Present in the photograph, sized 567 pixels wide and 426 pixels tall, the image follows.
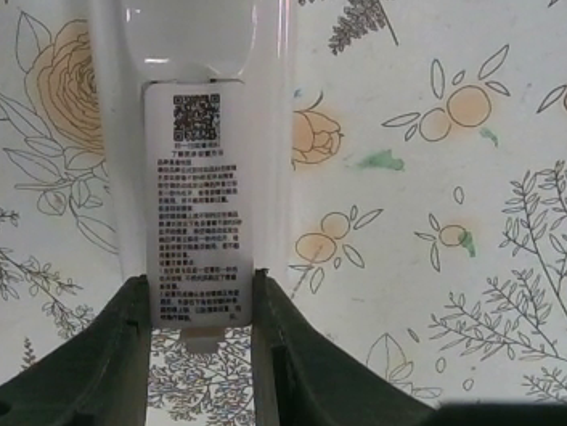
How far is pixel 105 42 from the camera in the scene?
0.138 m

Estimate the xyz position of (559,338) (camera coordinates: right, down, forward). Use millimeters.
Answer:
(94, 43, 229)

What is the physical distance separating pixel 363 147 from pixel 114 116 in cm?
7.1

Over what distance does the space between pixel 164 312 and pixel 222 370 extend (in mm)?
100

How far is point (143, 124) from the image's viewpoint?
0.477 feet

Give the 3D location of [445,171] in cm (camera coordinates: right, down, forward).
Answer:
(4.6, -1.2, 18.8)

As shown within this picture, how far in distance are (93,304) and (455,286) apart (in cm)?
12.0

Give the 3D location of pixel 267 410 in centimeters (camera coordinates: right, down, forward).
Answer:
(-0.3, 3.2, 10.2)

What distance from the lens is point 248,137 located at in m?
0.142

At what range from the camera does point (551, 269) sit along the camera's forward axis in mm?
211

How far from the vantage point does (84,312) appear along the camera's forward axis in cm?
21.0

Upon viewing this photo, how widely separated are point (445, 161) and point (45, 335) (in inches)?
5.68

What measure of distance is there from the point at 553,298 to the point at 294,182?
3.85 inches

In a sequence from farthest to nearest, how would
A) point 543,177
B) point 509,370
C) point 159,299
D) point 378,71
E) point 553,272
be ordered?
point 509,370
point 553,272
point 543,177
point 378,71
point 159,299

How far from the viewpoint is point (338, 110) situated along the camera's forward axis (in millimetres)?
175

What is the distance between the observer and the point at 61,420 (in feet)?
0.212

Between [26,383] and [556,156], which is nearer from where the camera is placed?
[26,383]

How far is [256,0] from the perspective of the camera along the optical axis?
0.134 m

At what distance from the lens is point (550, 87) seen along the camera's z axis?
0.176 meters

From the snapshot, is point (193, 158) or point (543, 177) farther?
point (543, 177)

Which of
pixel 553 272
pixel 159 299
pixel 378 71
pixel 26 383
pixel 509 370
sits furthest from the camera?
pixel 509 370

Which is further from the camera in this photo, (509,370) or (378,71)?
(509,370)

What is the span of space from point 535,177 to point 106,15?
5.08 inches
